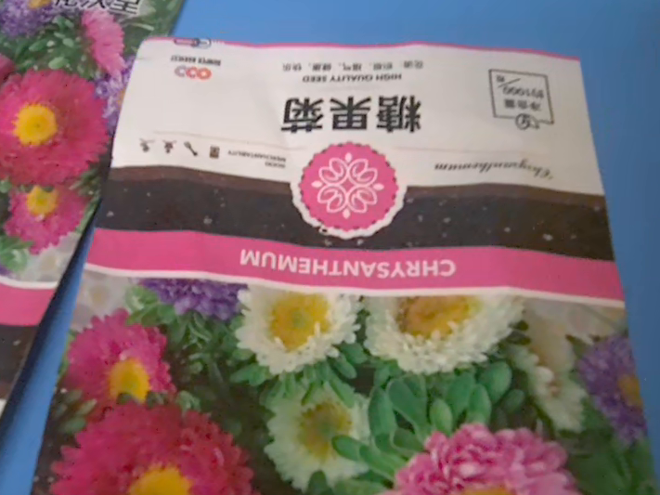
viewer distance to point 68,369: 123 millimeters
more remote of point 604,473 and point 236,102: point 236,102
closer to viewer point 617,71 vs point 381,249: point 381,249
